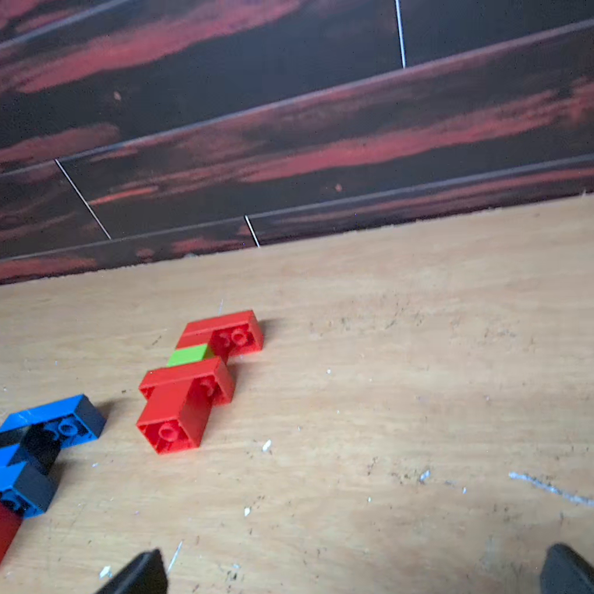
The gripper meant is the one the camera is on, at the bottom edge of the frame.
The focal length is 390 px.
* **the blue group @ [20, 466] left or right of hand:** left
* **the red group @ [196, 382] from gripper fingertips:** 22.8 cm
* **TCP to the blue group @ [20, 466] along tool axis:** 13.9 cm
